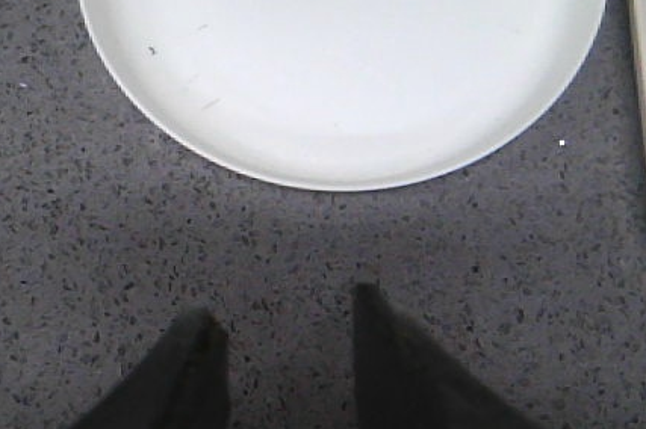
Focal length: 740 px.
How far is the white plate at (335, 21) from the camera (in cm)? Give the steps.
Actual span ≈ 17.2 cm
Opposite edges: (86, 22), (598, 22)
Span in the image = 598 - 86 = 512 px
Distance = focal length · actual span / span in the image = 740 · 17.2 / 512 = 24.9 cm
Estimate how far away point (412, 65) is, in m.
0.263
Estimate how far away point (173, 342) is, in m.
0.109
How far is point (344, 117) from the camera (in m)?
0.257
